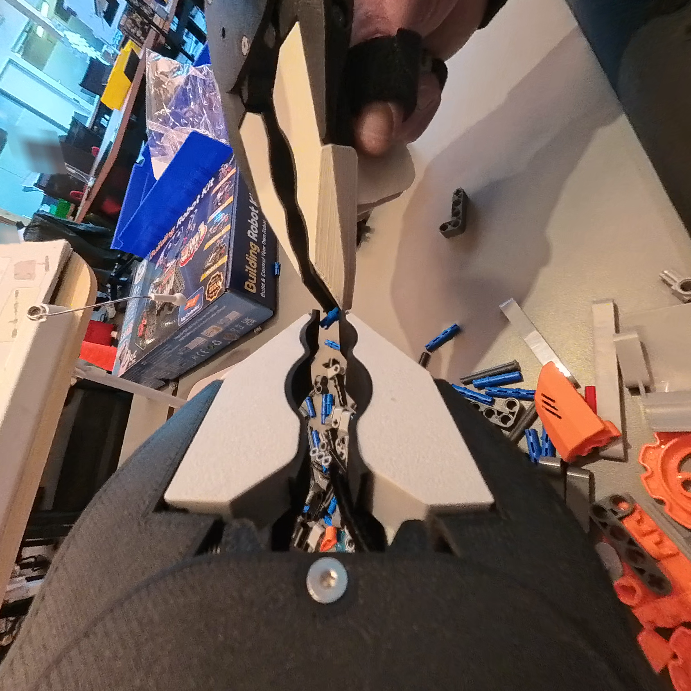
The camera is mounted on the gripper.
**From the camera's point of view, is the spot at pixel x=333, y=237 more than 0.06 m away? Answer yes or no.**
yes

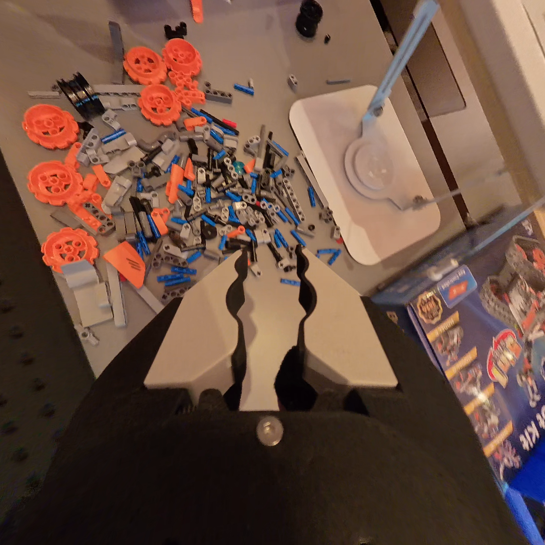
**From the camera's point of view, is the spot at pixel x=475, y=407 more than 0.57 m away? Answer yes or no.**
no

